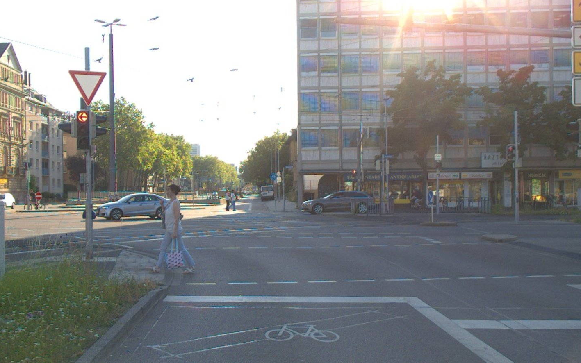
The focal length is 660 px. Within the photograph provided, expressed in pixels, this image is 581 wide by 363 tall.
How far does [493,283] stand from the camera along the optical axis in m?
11.1

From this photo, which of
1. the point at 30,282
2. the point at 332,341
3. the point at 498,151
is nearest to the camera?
the point at 332,341

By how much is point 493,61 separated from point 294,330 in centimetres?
5456

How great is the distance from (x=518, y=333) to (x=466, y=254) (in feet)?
29.1

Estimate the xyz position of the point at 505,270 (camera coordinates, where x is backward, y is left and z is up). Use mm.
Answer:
(-12952, -4151, -1636)

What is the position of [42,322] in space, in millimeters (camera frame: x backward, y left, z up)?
(-5747, 2193, -1185)

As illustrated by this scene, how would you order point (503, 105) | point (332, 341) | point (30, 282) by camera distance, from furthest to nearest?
1. point (503, 105)
2. point (30, 282)
3. point (332, 341)

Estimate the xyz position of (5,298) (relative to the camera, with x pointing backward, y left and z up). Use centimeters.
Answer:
(-718, 315, -123)

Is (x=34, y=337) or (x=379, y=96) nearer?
(x=34, y=337)

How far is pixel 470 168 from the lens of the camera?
5607cm

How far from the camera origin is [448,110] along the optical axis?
51152 mm

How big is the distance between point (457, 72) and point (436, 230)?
36.9m

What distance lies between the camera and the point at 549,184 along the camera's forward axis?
57.7 m

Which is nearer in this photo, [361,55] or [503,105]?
[503,105]

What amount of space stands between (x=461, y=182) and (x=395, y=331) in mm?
52504

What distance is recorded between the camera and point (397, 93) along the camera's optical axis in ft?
173

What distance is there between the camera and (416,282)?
11247mm

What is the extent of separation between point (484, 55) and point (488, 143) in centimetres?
726

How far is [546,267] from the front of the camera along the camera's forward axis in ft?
44.0

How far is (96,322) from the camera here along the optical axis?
6.84 m

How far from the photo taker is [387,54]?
191ft

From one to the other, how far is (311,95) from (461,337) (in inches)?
2055

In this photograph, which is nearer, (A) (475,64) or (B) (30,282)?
(B) (30,282)
